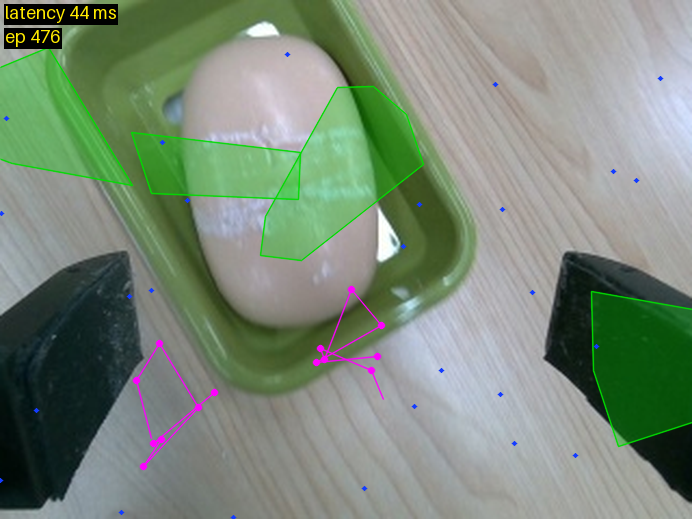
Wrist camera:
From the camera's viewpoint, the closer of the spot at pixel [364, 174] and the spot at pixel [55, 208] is the spot at pixel [364, 174].
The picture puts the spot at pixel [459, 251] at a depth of 0.146 m.
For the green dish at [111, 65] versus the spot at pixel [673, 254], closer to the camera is the green dish at [111, 65].
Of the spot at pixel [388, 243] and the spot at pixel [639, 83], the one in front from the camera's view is the spot at pixel [388, 243].
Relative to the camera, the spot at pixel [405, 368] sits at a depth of 0.180 m.
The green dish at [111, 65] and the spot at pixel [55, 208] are 0.055 m apart.
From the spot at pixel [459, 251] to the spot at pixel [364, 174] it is 0.039 m.
